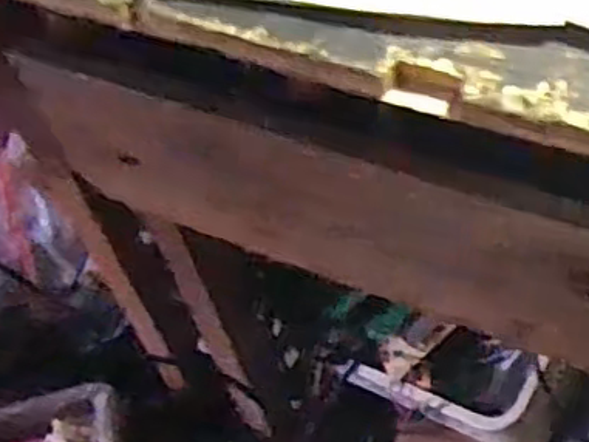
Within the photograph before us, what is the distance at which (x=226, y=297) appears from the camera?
0.949m

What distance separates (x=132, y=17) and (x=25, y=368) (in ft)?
2.918

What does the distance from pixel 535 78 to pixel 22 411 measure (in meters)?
0.828

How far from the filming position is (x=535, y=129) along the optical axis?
36.9cm

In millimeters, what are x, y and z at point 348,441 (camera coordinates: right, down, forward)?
(61, 237, 1002)

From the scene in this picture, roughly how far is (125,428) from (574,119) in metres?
0.766

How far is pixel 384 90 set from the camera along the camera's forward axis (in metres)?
0.406

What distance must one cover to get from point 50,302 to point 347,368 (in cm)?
51.3

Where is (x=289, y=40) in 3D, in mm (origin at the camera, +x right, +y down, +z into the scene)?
(-2, -84, 418)

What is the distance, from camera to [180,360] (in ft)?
3.369

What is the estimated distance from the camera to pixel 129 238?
0.907 meters

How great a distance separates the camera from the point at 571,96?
36.7cm

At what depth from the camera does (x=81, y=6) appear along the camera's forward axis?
477 millimetres

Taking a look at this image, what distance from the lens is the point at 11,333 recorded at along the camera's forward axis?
1247mm

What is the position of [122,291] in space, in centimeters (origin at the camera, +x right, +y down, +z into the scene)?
(-18.2, 7.4, 103.2)

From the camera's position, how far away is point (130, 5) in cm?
46.9

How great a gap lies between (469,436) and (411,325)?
12.4 cm
